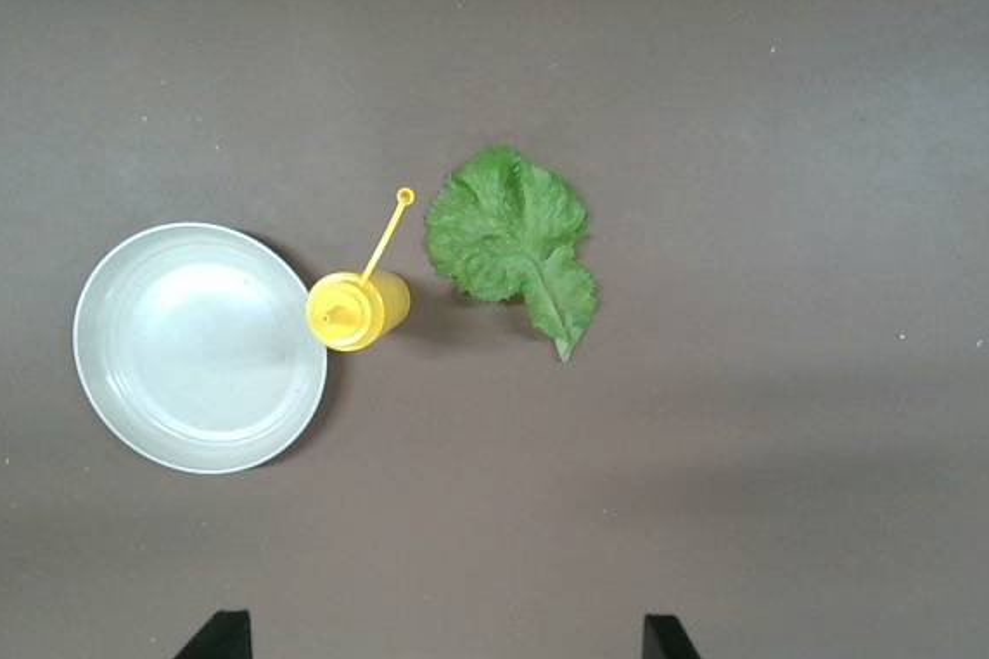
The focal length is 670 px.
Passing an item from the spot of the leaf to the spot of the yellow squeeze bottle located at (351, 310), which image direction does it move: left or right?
left
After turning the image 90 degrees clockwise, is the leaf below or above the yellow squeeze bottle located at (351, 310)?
below
